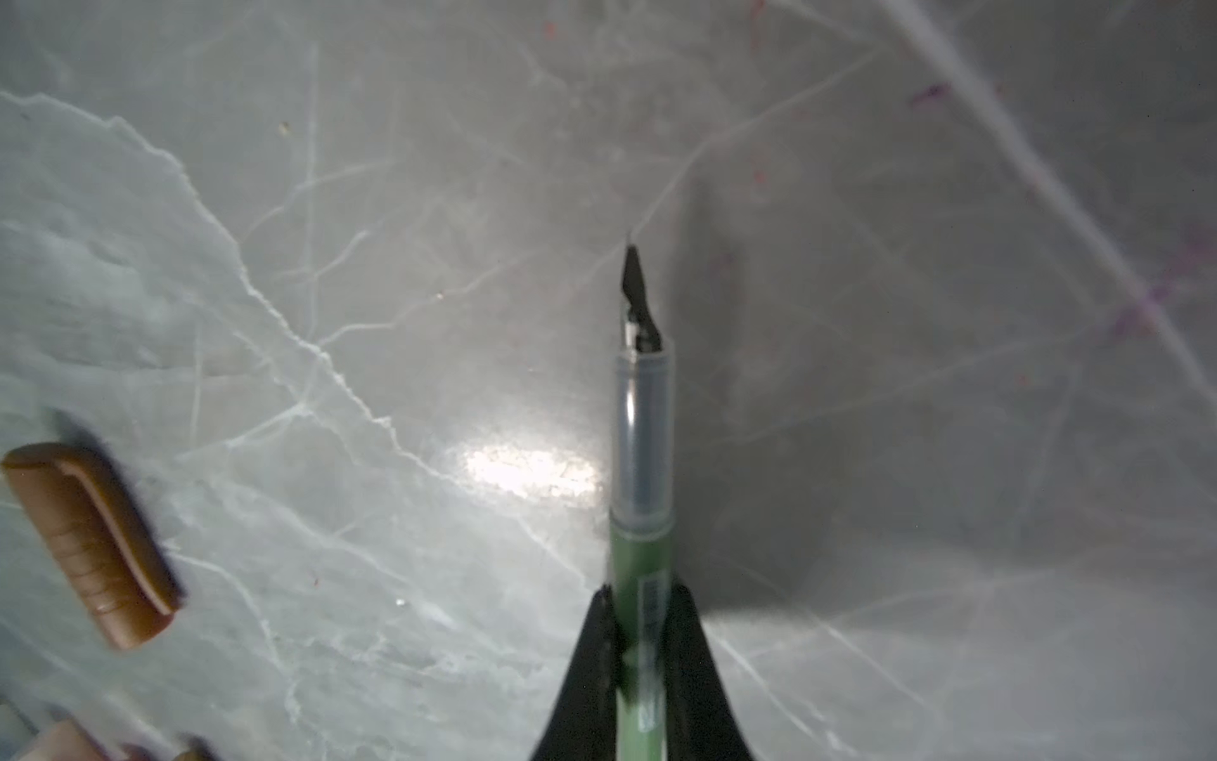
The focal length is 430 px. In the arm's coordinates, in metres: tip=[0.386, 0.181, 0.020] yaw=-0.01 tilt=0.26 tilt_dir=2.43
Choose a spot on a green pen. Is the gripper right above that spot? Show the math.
Green pen: pixel (636, 704)
Where the gripper would land: (628, 611)
Offset right in the image ≈ 0.004 m
Offset up in the image ≈ -0.005 m
Image right, in the arm's axes = (cos(yaw), sin(yaw)) = (cos(-0.01), sin(-0.01)) = (1.000, -0.010)
Image up, in the arm's axes = (-sin(yaw), cos(yaw)) = (0.010, 1.000)
Move = offset right × image right + offset up × image up = 0.004 × (1.000, -0.010) + (-0.005) × (0.010, 1.000) = (0.004, -0.005) m
New position = tip + move = (0.386, 0.181) + (0.004, -0.005) = (0.390, 0.176) m
Length of the move = √(0.004² + (-0.005)²) = 0.006 m
Lined up (within 0.02 m)? 0.006 < 0.02, so yes
